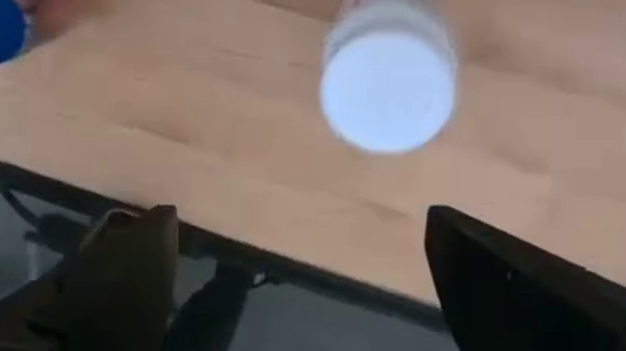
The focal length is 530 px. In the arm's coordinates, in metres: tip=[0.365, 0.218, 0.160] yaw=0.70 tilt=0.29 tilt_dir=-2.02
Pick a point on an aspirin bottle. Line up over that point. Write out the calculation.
Aspirin bottle: pixel (390, 89)
Going straight down, the gripper lands at: (349, 90)
Error right in the picture ≈ 0.013 m
Error up in the picture ≈ 0.001 m
Picture right, in the arm's axes = (cos(yaw), sin(yaw)) = (cos(0.70), sin(0.70)) = (0.765, 0.644)
Picture up, in the arm's axes = (-sin(yaw), cos(yaw)) = (-0.644, 0.765)
Move = error right × picture right + error up × picture up = 0.013 × (0.765, 0.644) + 0.001 × (-0.644, 0.765) = (0.009, 0.009) m
New position = tip + move = (0.365, 0.218) + (0.009, 0.009) = (0.374, 0.227) m
Distance to move = √(0.009² + 0.009²) = 0.013 m
Lined up before moving (within 0.02 m)? 0.013 < 0.02, so yes
